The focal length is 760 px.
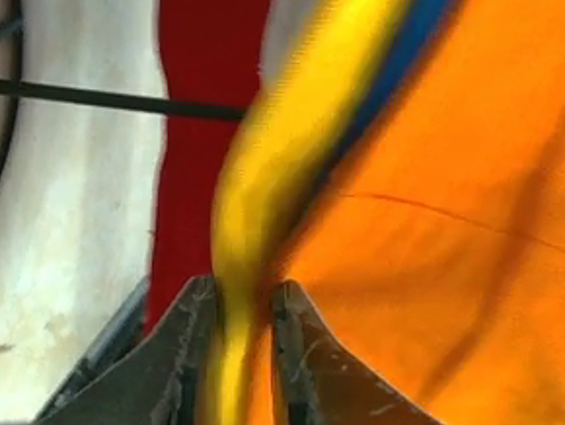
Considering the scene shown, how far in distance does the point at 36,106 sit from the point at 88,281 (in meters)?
0.15

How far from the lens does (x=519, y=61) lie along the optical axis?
17.7cm

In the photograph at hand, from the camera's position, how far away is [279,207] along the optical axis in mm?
140

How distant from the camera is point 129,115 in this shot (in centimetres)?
48.3

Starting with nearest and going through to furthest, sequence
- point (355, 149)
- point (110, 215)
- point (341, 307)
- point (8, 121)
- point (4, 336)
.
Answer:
point (355, 149) → point (341, 307) → point (8, 121) → point (4, 336) → point (110, 215)

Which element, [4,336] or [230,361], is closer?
[230,361]

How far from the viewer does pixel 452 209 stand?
179mm

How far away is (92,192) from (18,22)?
0.15 meters

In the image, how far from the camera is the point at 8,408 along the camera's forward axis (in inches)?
14.08

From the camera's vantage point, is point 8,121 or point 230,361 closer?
point 230,361

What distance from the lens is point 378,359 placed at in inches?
6.74

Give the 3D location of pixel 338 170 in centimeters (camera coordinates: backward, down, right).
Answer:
(-14.2, -0.8, 1.0)

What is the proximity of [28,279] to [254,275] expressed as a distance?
24.5 centimetres

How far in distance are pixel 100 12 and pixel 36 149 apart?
9.6 centimetres

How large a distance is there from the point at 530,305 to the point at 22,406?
0.908 ft

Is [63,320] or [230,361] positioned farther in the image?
[63,320]

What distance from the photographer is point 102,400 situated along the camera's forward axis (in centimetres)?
8.7

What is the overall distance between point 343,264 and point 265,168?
3.9 cm

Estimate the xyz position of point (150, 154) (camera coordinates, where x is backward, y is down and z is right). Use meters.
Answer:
(-0.560, -0.043, -0.098)

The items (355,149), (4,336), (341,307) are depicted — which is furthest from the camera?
(4,336)

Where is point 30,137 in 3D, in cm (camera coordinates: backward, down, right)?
(-33.2, -3.3, -11.2)

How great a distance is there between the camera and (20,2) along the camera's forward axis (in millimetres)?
298

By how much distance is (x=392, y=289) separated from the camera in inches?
6.83
